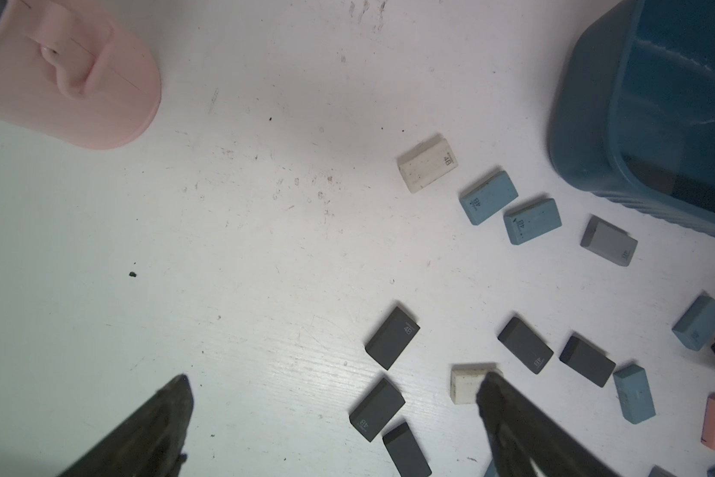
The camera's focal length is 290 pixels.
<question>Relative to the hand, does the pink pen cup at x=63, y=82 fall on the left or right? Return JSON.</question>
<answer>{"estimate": "left"}</answer>
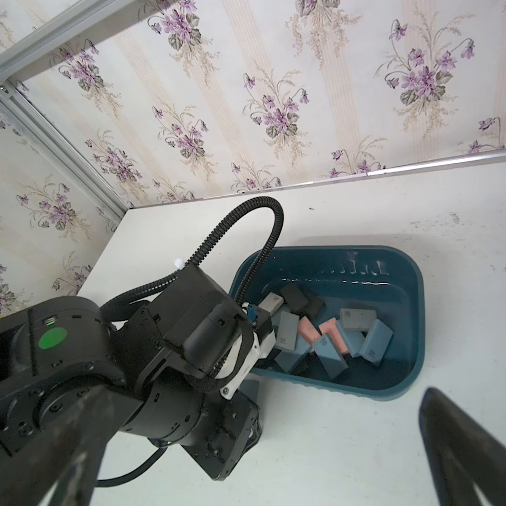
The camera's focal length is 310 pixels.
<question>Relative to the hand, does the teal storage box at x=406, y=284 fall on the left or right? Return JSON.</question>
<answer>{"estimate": "right"}</answer>
